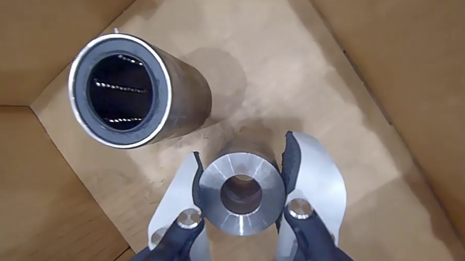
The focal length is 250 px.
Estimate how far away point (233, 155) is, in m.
0.101
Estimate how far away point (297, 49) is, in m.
0.162
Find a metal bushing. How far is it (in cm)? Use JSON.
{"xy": [131, 94], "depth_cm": 14.8}
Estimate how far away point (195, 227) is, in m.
0.088
